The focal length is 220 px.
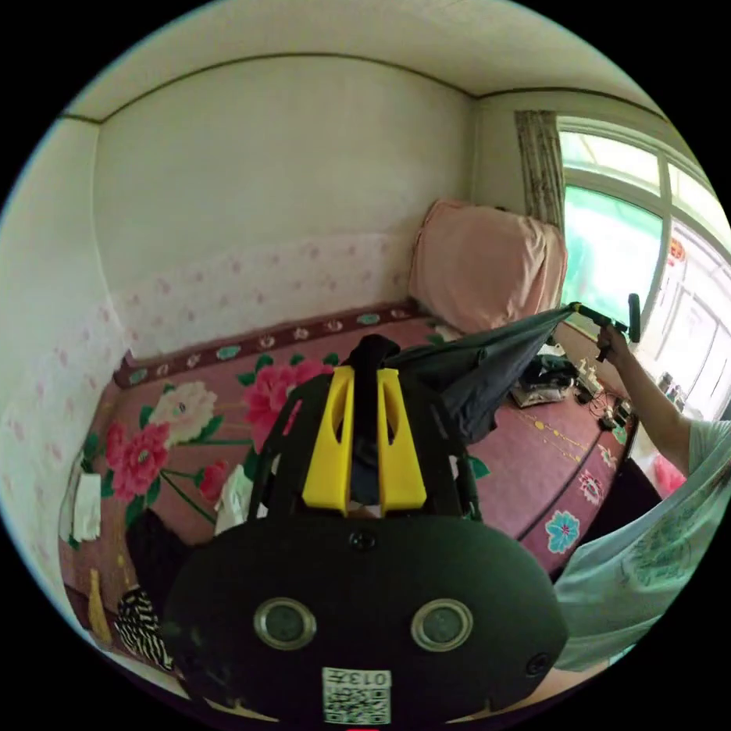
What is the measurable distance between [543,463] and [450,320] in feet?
3.91

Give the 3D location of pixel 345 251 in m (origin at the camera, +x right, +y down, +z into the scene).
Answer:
(-0.154, -0.882, 1.576)

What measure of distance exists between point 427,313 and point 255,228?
5.002 feet

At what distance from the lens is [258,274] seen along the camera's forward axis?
4.697 feet

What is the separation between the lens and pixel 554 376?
86.6 cm

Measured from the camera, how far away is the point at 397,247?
1.70m

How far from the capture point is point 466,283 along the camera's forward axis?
4.628ft

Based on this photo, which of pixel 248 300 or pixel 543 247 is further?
pixel 248 300

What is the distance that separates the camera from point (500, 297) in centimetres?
122.6

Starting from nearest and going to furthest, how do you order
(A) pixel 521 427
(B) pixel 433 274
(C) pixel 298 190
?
(A) pixel 521 427
(C) pixel 298 190
(B) pixel 433 274

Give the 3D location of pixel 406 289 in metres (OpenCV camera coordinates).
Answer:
(0.379, -0.707, 1.951)

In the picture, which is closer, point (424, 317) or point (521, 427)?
point (521, 427)

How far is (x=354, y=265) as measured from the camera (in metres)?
1.66

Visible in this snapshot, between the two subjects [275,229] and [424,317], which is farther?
[424,317]

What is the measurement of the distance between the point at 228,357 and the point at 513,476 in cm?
178.3

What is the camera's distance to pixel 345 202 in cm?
136.5

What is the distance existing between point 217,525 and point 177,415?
2.424 ft

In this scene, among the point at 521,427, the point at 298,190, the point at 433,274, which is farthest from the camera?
the point at 433,274

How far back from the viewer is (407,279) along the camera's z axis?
74.74 inches

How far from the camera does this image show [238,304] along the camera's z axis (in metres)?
1.48

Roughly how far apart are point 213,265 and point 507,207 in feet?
7.67

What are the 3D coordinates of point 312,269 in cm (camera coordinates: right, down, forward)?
(-40.7, -73.1, 156.1)

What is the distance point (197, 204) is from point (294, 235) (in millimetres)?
758
